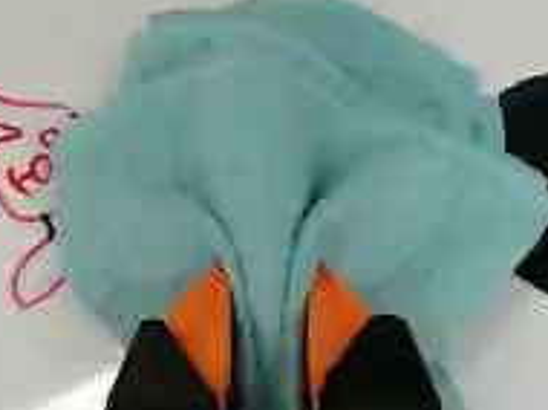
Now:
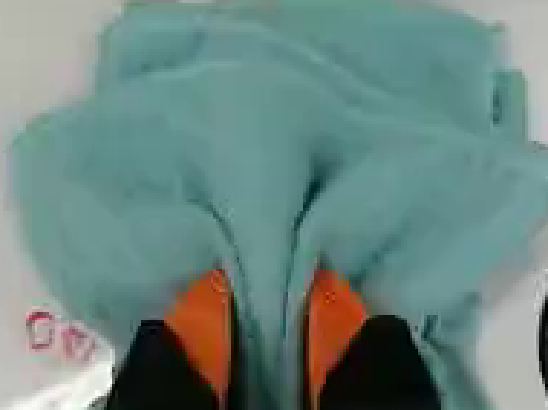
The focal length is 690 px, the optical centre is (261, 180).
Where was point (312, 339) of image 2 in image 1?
moved
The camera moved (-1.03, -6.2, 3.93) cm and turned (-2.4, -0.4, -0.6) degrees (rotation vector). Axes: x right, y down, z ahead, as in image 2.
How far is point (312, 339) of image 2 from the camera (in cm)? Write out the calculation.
Same point in image 1: it moved, so can't triangulate
Estimated depth ≈ 14.1 cm
